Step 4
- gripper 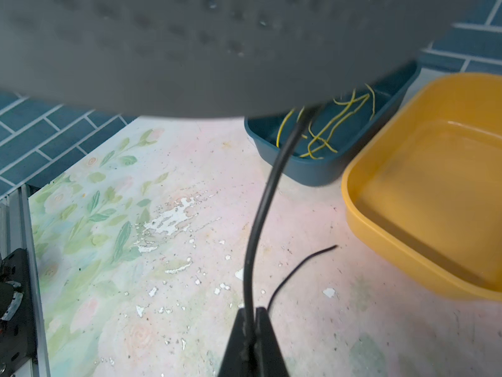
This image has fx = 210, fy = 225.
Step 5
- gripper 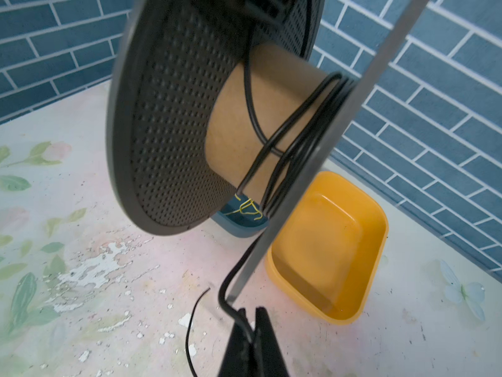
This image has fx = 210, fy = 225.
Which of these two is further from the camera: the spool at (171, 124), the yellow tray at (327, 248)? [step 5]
The yellow tray, by depth.
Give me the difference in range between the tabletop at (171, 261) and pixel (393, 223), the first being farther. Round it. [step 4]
Just about 5 centimetres.
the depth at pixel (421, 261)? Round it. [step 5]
I'd say 45 centimetres.
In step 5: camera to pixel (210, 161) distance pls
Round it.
Close to 14 centimetres.
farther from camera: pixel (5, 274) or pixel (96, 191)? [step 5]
Probably pixel (96, 191).
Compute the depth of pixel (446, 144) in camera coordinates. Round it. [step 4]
I'd say 29 centimetres.
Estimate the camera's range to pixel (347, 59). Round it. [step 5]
44 centimetres.
